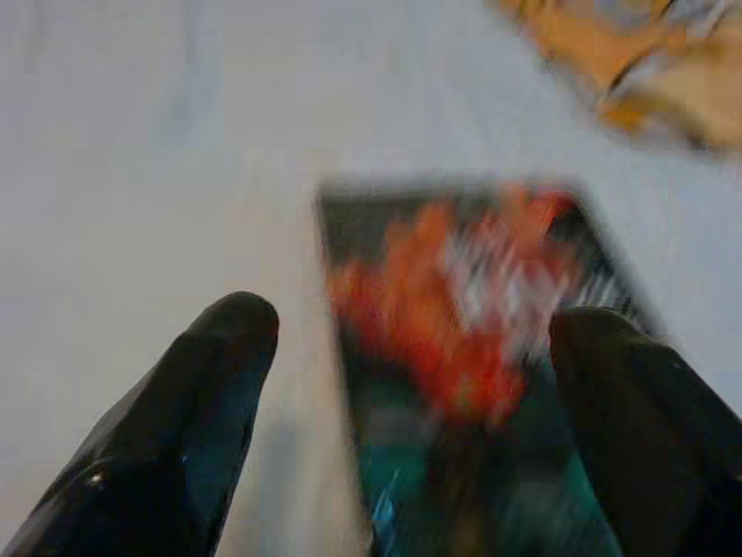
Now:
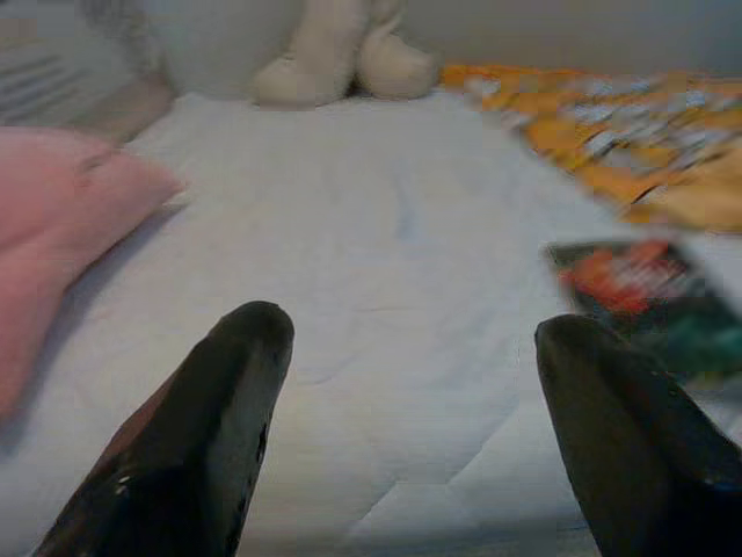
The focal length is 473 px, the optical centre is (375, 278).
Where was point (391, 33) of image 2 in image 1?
out of view
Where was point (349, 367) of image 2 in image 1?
out of view
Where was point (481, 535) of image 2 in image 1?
out of view
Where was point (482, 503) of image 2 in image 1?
out of view
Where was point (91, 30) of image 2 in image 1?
out of view
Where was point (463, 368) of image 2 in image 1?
out of view
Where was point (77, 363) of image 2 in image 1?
out of view
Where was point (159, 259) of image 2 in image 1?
out of view
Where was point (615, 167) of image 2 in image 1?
[584, 10]
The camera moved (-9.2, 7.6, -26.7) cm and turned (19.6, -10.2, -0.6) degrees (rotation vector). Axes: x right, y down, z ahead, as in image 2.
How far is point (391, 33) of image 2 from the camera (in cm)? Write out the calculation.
Same point in image 1: out of view, so can't triangulate
Estimated depth ≈ 117.9 cm
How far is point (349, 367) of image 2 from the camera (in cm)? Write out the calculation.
Same point in image 1: out of view, so can't triangulate
Estimated depth ≈ 37.4 cm
